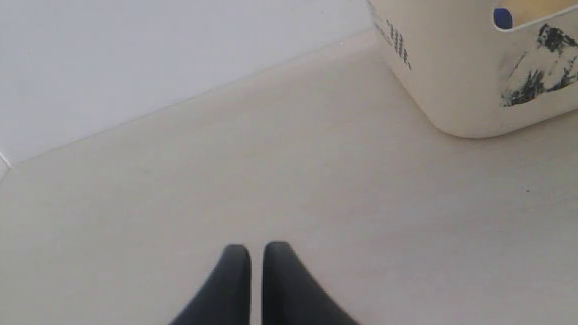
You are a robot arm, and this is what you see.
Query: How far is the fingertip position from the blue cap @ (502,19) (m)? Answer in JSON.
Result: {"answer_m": 0.328}
